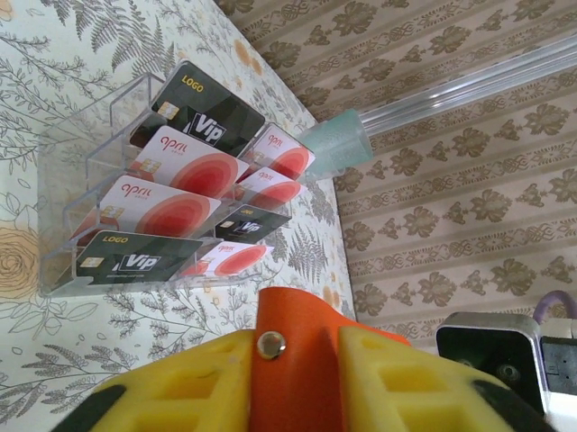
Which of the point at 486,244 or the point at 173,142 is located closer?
the point at 173,142

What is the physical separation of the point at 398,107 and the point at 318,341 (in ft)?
2.572

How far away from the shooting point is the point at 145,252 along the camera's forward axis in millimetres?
228

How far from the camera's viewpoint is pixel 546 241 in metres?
0.624

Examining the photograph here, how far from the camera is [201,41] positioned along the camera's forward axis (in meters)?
0.427

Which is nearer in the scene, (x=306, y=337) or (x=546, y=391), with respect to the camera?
(x=306, y=337)

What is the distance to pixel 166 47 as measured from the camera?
0.361m

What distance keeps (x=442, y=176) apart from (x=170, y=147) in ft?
2.174

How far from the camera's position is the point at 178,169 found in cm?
22.1

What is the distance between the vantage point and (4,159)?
0.654 ft

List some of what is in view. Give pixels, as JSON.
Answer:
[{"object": "clear rack", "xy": [63, 193]}]

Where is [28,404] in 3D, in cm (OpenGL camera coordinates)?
(-13.7, -9.8, -18.2)

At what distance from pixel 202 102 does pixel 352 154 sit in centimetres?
30.2

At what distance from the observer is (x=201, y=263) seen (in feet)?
0.962

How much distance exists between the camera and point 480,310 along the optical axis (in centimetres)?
64.7

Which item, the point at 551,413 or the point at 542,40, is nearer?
the point at 551,413

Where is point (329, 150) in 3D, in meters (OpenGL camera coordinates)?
(0.052, 0.091, -0.483)

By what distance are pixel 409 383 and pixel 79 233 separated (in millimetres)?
186
